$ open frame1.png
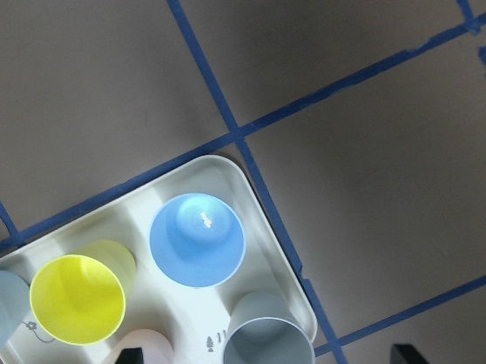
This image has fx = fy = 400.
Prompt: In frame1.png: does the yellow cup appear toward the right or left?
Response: left

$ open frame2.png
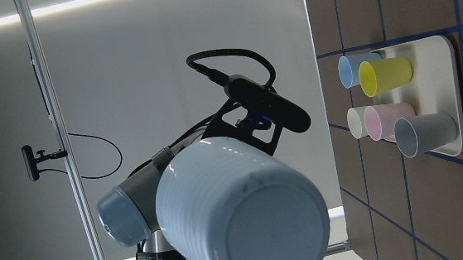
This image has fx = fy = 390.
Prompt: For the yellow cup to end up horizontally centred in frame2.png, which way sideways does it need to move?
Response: left

